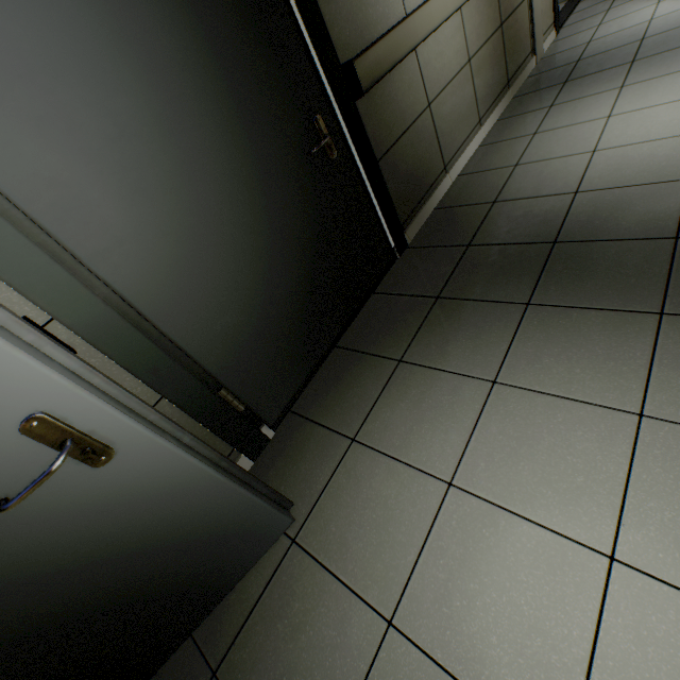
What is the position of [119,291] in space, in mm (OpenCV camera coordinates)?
(-829, -182, 1278)

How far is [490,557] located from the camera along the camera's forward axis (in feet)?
3.68

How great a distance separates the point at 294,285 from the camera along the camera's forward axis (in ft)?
6.16

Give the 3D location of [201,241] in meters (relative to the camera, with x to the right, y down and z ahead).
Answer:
(-0.60, -0.43, 1.47)

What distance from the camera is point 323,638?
1.18m

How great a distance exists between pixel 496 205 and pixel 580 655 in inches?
95.0

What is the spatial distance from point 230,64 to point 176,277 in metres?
0.94

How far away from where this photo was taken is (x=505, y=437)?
4.44 feet

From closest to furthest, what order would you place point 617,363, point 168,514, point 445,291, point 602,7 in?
point 168,514 < point 617,363 < point 445,291 < point 602,7

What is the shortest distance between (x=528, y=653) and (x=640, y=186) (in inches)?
91.6

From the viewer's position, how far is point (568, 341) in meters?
1.50

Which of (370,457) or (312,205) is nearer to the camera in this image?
(370,457)

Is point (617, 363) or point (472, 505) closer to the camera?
point (472, 505)

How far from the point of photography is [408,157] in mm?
2480

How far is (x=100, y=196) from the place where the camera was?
1192mm

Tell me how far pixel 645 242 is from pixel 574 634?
171 centimetres

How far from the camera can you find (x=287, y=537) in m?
1.48

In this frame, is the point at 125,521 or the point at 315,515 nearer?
the point at 125,521

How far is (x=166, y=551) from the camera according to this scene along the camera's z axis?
1156 millimetres

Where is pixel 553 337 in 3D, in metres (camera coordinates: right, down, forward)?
(0.97, -0.01, 1.55)

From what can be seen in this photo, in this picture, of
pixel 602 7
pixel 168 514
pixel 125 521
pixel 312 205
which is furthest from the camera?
pixel 602 7

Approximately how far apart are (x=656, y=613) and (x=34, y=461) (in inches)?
64.5

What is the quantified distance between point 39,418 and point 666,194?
2808mm
